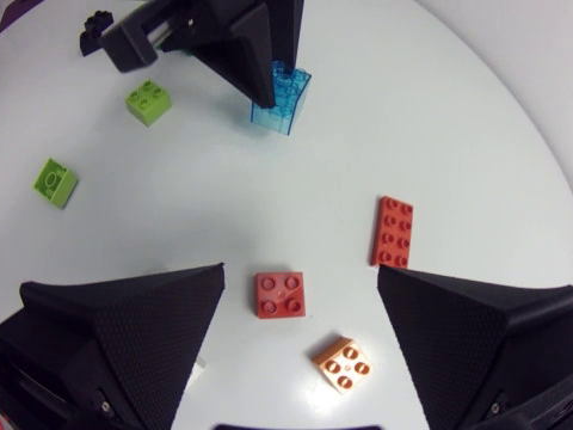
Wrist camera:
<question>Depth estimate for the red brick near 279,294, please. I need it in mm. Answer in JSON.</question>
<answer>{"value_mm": 172}</answer>
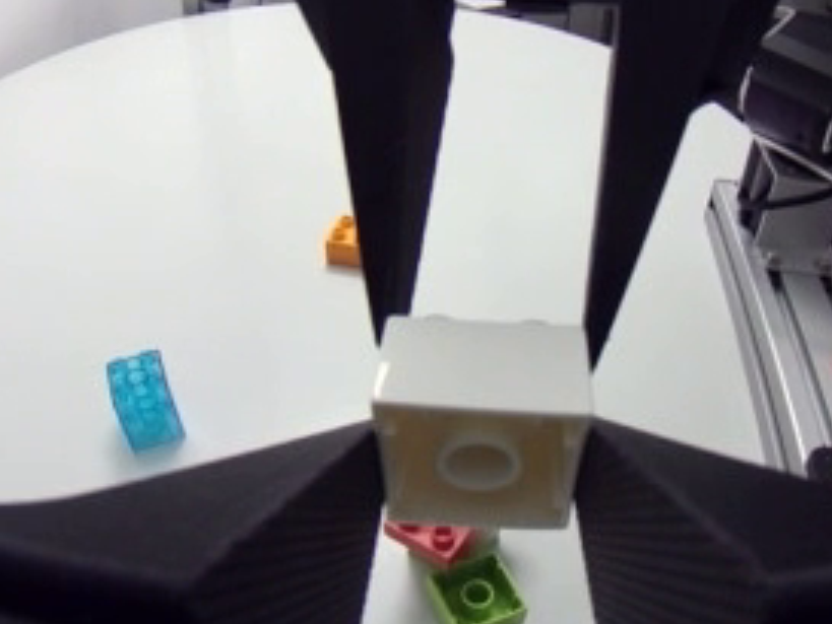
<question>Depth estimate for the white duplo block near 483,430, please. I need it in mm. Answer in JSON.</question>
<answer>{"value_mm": 97}</answer>
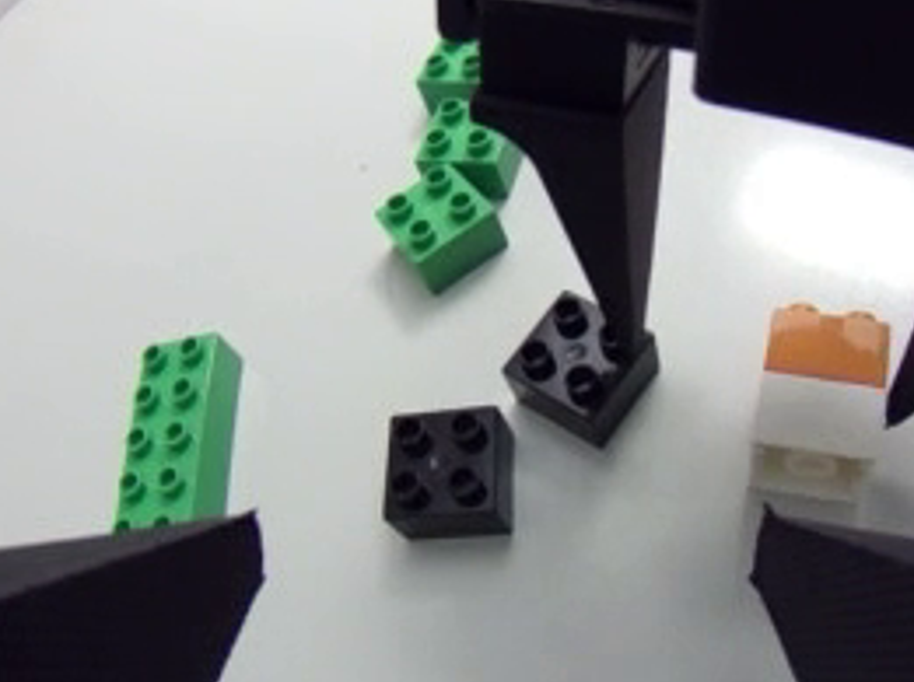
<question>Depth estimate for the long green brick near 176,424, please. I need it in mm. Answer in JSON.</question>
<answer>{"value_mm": 238}</answer>
